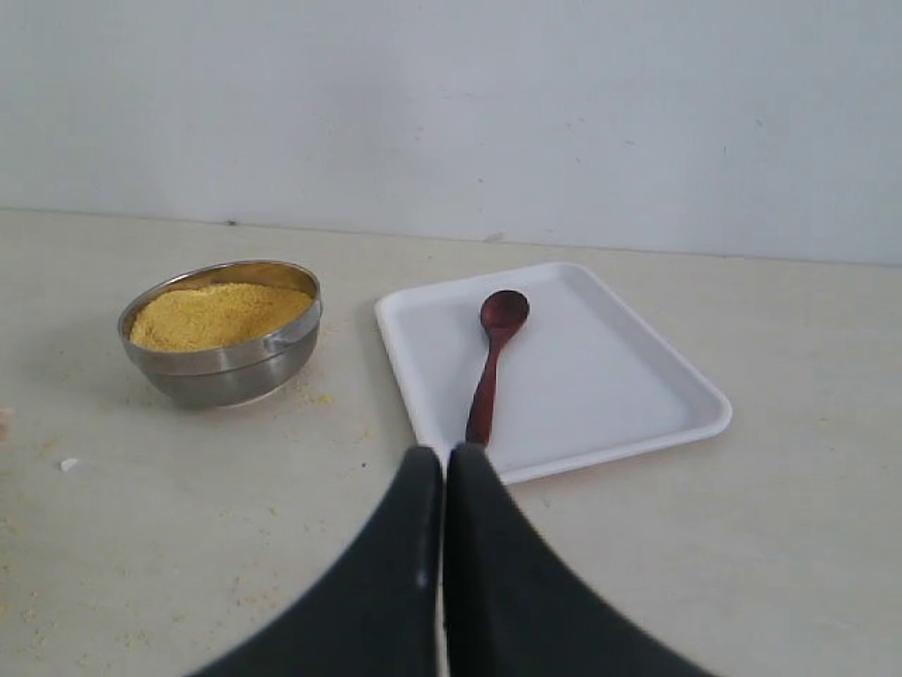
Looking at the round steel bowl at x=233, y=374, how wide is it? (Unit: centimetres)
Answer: Around 12.7 centimetres.
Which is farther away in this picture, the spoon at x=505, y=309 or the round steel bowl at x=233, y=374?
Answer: The spoon.
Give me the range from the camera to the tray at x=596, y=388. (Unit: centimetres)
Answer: Around 48.2 centimetres.
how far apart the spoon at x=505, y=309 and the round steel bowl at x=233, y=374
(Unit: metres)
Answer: Around 0.219 metres.
